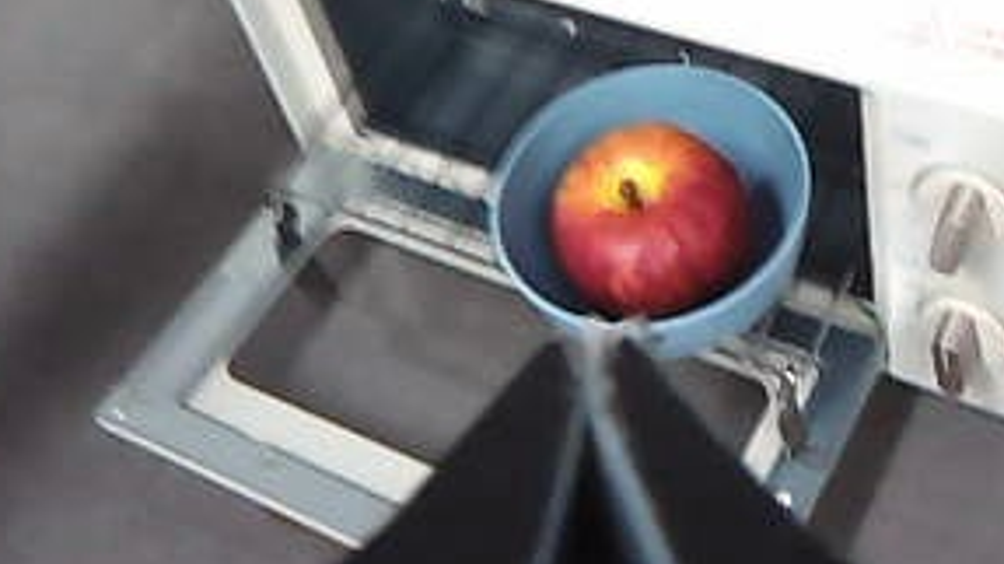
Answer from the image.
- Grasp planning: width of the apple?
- Best guess: 0.072m.
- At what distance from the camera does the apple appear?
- It's about 0.557m away.
